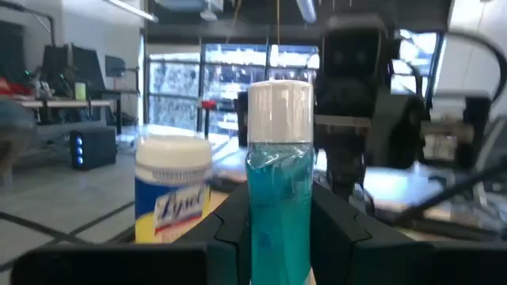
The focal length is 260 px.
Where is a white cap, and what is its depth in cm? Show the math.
Pixel: (280, 113)
Edge pixels: (248, 111), (313, 111)
Apparent span = 313 - 248 = 65 px
Physical span ≈ 2.2 cm
Distance from the camera = focal length × physical span / apparent span = 260 × 2.2 / 65 = 8.8 cm
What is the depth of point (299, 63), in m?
4.33
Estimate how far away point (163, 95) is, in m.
5.36
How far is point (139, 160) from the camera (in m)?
0.34
